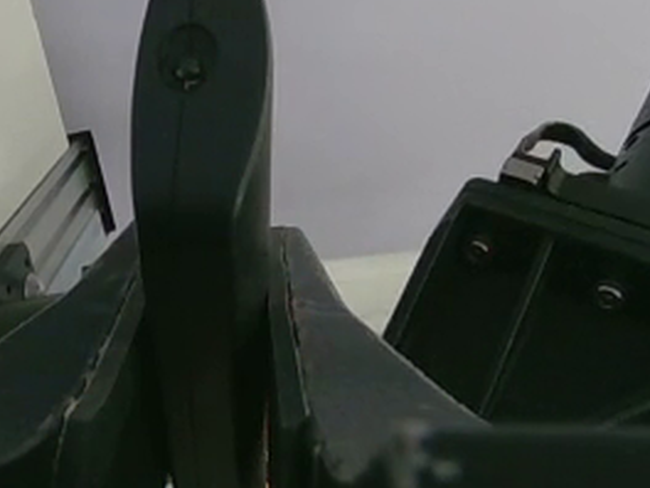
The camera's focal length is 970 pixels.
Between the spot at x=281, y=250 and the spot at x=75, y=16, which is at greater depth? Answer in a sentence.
Seen from the camera, of the spot at x=281, y=250 and the spot at x=75, y=16 the further one is the spot at x=75, y=16.
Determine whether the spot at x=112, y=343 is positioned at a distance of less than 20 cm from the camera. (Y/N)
Y
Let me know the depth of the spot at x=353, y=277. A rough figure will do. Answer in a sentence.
The spot at x=353, y=277 has a depth from the camera of 54 cm.
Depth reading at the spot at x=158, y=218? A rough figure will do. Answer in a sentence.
The estimated depth of the spot at x=158, y=218 from the camera is 9 cm.
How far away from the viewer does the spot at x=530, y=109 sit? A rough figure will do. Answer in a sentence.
The picture puts the spot at x=530, y=109 at a depth of 82 cm.
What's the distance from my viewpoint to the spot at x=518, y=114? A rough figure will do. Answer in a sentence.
The spot at x=518, y=114 is at a depth of 82 cm.
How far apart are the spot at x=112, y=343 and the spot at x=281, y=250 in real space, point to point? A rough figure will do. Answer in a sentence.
distance from the spot at x=112, y=343 to the spot at x=281, y=250 is roughly 4 cm
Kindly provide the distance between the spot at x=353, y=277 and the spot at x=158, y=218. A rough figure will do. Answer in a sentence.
Taking depth into account, the spot at x=353, y=277 and the spot at x=158, y=218 are 46 cm apart.
